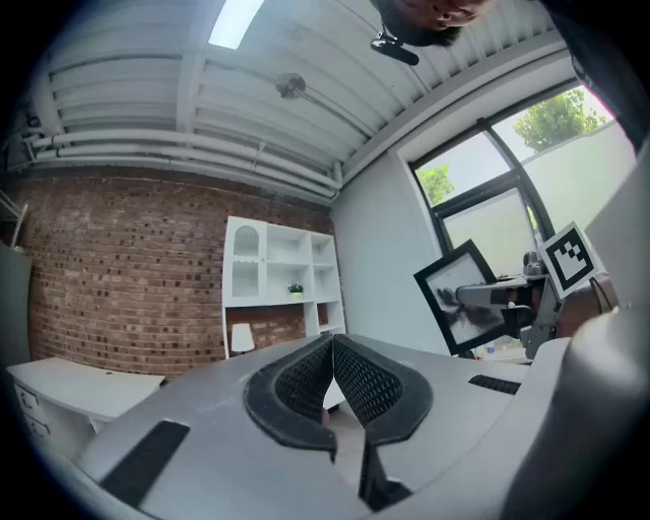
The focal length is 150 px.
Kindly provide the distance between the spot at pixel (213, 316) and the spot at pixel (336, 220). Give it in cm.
Approximately 182.5 cm.

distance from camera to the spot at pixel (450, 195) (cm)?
Approximately 127.6 cm.

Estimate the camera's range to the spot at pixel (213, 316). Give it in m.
Approximately 1.059 m.

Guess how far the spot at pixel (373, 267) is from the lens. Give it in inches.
Approximately 63.9 in.

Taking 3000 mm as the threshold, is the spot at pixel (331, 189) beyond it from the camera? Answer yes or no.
No.

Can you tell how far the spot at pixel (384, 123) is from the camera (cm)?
Approximately 133.2 cm.

